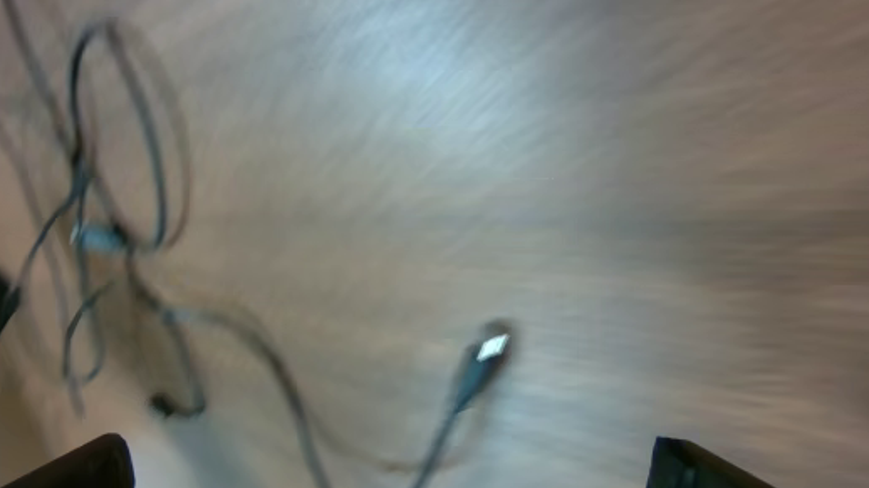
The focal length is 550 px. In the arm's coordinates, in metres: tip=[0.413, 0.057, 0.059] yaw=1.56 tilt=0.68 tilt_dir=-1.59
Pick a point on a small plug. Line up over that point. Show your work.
Small plug: at (489, 354)
Going straight down, the gripper lands at: (564, 311)
Error right in the image ≈ -0.022 m
Error up in the image ≈ -0.024 m
Image right, in the arm's axes = (cos(yaw), sin(yaw)) = (cos(1.56), sin(1.56)) = (0.011, 1.000)
Image up, in the arm's axes = (-sin(yaw), cos(yaw)) = (-1.000, 0.011)
Move = error right · image right + error up · image up = -0.022 · (0.011, 1.000) + (-0.024) · (-1.000, 0.011) = (0.024, -0.022) m
New position = tip + move = (0.413, 0.057) + (0.024, -0.022) = (0.437, 0.035) m
Length of the move = √(0.024² + (-0.022)²) = 0.033 m
Lined up to begin with (within 0.02 m)? 0.033 ≥ 0.02, so no
